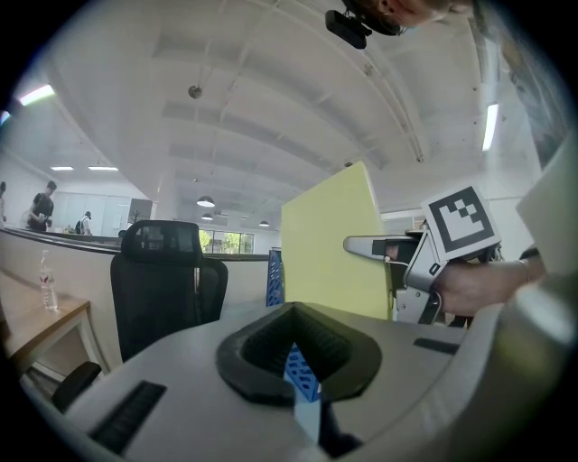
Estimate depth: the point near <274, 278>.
It's about 0.39 meters away.
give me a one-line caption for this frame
Fisheye wrist view of an office where a gripper device on someone's arm holds a flat pale yellow object upright, with a black office chair behind.
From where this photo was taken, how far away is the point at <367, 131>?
Its depth is about 2.37 meters.
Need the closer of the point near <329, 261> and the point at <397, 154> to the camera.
It looks like the point near <329, 261> is nearer.
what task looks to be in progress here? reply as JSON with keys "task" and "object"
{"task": "handling a flat object with hand-held grippers", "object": "pale yellow flat panel-like item"}
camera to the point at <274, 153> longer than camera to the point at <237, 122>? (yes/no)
yes
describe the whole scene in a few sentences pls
It's a fisheye view of a bright, white-ceilinged office, with the camera's own gripper parts at the bottom and something blue showing behind them. On the right, a second gripper device with a black-and-white square marker, on a person's arm, is at a flat pale yellow object. A black mesh-back chair, a wooden table with a clear bottle and a few people in the background are on the left.
